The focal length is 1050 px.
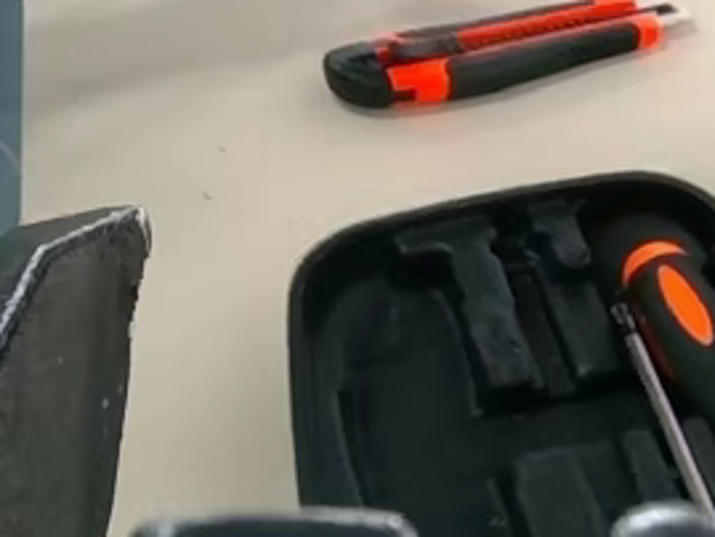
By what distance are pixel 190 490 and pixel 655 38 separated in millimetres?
255

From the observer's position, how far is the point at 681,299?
0.972ft

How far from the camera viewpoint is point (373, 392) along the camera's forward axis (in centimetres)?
29.9

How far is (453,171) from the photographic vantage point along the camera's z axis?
37.8cm

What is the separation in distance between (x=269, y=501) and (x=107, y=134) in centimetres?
17.4

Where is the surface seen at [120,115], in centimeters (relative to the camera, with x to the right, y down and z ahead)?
(-9.0, -5.9, 41.3)

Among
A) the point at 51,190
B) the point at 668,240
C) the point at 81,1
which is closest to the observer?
the point at 668,240

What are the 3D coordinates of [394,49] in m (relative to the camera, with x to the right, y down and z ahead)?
(0.015, -0.084, 0.401)

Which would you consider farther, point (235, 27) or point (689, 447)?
point (235, 27)

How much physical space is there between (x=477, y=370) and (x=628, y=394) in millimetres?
42

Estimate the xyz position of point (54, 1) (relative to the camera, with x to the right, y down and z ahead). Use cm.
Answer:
(-13.4, -12.0, 47.5)

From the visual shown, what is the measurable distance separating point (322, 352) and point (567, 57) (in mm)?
176

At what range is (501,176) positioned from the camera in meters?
0.374

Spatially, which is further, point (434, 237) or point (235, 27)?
point (235, 27)

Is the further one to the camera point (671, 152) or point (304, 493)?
point (671, 152)

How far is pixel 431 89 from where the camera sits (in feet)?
1.295

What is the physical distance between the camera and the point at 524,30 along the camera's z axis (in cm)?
41.4

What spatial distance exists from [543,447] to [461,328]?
43mm

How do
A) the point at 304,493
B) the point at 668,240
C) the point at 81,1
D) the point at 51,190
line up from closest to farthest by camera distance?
the point at 304,493, the point at 668,240, the point at 51,190, the point at 81,1

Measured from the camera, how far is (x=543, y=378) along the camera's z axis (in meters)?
0.296

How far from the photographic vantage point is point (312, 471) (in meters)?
0.266

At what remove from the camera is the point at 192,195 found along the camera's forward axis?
378 mm
